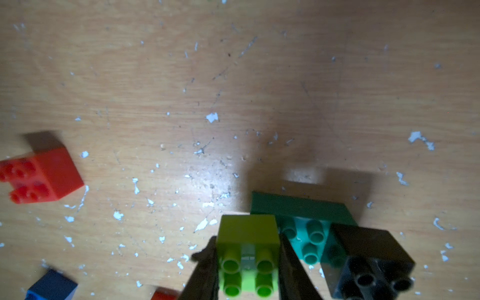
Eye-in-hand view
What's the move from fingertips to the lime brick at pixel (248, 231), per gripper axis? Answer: 0.1 inches right; 0.6 inches up; 0.2 inches back.
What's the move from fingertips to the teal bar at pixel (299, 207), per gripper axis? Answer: 1.3 inches right; 0.4 inches up; 0.6 inches forward.
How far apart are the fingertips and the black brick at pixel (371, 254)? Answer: ~2.4 inches.
